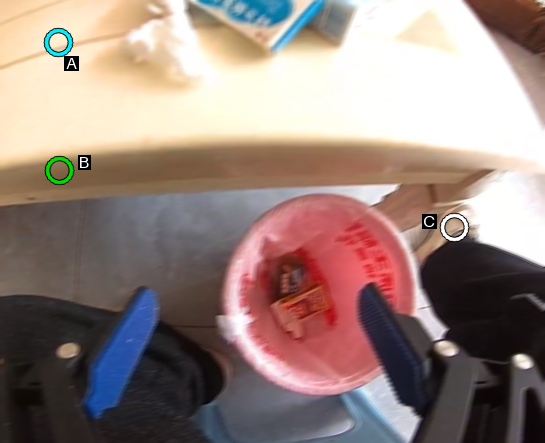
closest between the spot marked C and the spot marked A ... The spot marked A.
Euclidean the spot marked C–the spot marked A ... 76.5 centimeters.
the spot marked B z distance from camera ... 16.7 centimeters.
